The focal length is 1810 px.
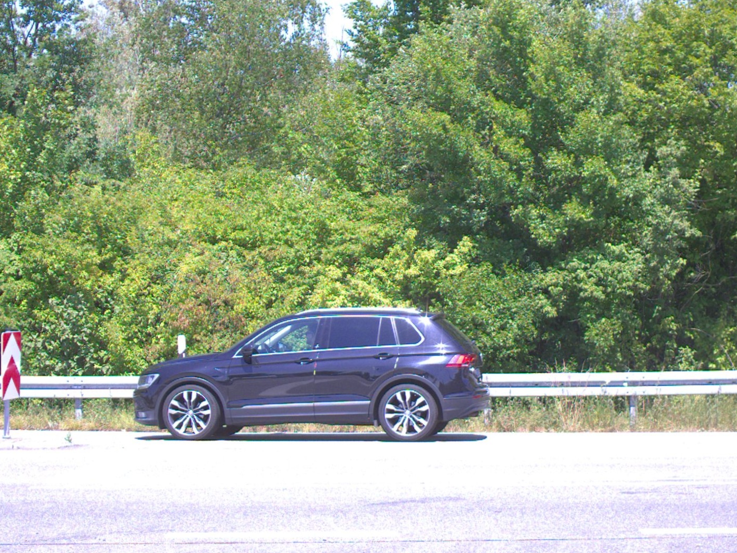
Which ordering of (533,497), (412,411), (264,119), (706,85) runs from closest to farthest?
(533,497) → (412,411) → (706,85) → (264,119)

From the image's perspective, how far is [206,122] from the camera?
3858 cm

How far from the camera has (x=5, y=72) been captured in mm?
32580

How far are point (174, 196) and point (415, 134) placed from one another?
445cm

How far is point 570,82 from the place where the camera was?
2638 centimetres

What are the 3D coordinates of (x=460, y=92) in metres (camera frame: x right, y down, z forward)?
(1.36, -2.70, 26.75)

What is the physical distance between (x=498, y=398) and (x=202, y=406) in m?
3.69

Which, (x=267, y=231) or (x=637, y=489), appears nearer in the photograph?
(x=637, y=489)

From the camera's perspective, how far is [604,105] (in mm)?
27164

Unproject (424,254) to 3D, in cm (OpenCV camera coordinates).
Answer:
(83, -32, 2684)

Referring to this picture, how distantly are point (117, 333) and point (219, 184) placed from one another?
8437 millimetres

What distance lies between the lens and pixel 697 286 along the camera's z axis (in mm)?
28480

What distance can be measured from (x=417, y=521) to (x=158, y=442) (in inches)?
381

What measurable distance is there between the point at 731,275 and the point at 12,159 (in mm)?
12187

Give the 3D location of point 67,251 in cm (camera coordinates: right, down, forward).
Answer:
(-471, -38, 2829)

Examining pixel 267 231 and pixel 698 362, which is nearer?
pixel 698 362

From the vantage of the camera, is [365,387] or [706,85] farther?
[706,85]

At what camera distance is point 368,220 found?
29344mm

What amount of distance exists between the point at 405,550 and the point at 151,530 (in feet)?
6.42

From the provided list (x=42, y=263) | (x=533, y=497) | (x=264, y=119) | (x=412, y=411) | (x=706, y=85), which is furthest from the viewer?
(x=264, y=119)

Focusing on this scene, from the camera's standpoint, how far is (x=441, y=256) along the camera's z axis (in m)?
26.5

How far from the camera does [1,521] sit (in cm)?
1205

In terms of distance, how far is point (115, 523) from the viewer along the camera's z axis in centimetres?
1214
